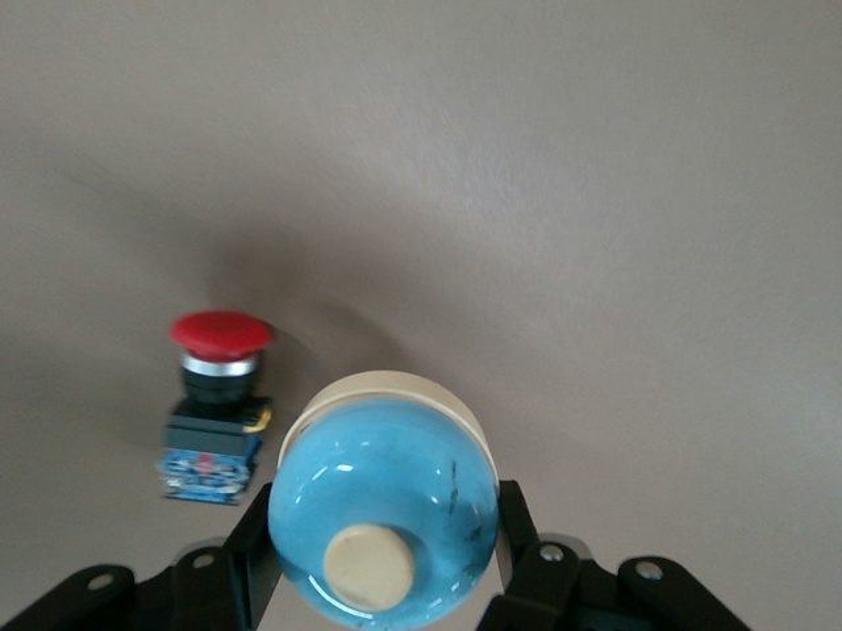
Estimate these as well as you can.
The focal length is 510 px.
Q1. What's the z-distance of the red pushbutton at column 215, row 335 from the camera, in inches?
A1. 7.9 in, roughly.

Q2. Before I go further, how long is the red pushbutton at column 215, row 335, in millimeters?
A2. Somewhere around 38 mm.

